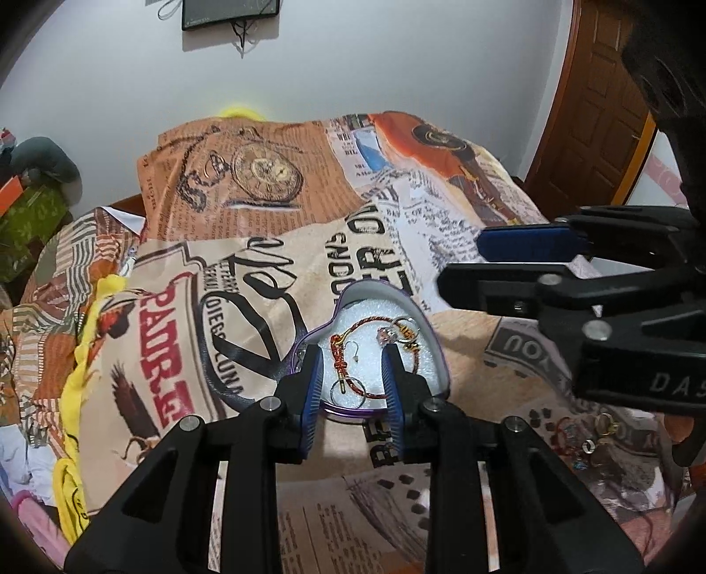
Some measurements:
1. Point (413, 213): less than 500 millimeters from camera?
Yes.
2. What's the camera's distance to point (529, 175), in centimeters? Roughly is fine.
I'd say 171 centimeters.
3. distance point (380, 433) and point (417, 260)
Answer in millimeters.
Estimated: 163 millimeters.
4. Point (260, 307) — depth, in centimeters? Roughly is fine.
I'd estimate 21 centimeters.
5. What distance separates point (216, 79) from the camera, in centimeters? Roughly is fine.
Around 80 centimeters.
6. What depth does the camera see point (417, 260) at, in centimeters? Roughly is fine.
Maybe 26 centimeters.
